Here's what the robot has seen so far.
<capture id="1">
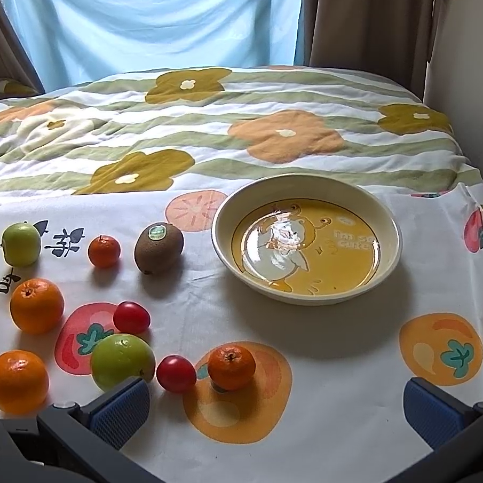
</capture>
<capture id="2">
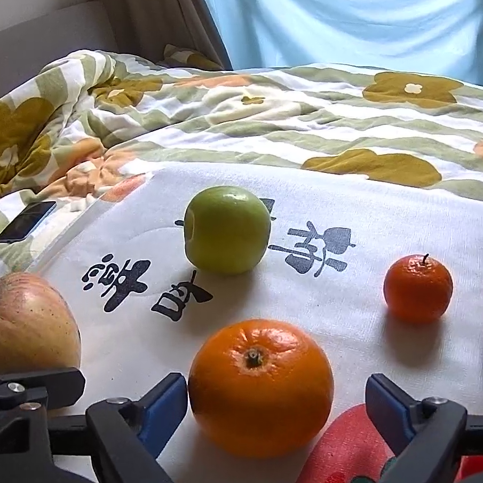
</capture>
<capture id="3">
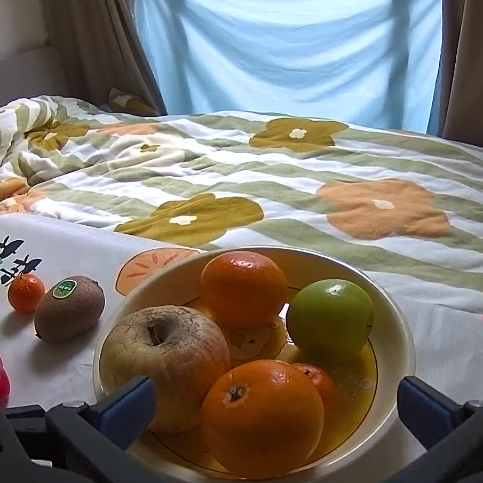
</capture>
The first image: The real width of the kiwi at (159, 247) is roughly 0.052 m.
